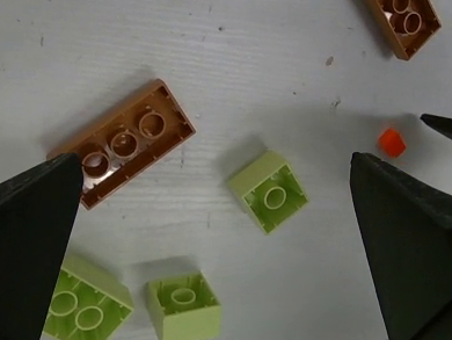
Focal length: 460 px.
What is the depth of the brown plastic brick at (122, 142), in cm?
22.7
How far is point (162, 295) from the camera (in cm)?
24.3
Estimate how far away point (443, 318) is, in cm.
8.6
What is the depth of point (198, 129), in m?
0.240
